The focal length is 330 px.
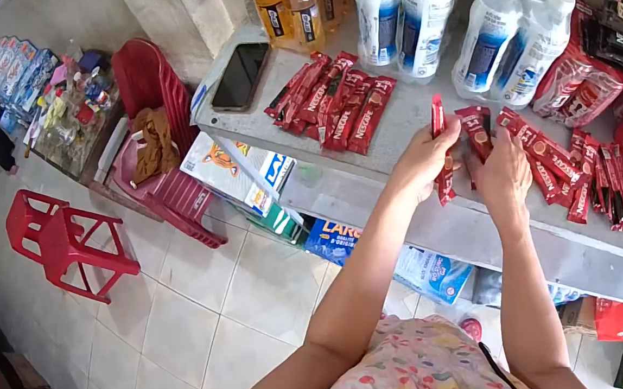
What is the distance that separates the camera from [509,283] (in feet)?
1.06

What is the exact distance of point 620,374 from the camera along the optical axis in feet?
2.95

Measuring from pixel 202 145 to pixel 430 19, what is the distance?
68.2cm

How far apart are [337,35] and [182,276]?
53.26 inches

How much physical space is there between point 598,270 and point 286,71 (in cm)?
97.5

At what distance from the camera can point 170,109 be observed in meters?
0.91

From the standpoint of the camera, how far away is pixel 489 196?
1.107 ft

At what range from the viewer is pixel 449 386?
229 millimetres

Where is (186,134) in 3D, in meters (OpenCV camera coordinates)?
(-0.402, -0.187, 0.993)

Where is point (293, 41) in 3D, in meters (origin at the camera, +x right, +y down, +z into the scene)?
(-0.041, -0.252, 0.517)

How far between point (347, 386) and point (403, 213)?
0.637 feet

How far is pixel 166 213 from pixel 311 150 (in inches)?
33.61

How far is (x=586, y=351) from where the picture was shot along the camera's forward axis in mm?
1006

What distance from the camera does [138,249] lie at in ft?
5.36

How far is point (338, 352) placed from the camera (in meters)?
0.34

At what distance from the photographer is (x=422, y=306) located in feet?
4.13

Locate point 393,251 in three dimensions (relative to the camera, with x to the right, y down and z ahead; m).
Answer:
(0.089, 0.063, 0.356)

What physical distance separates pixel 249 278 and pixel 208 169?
73.1 centimetres
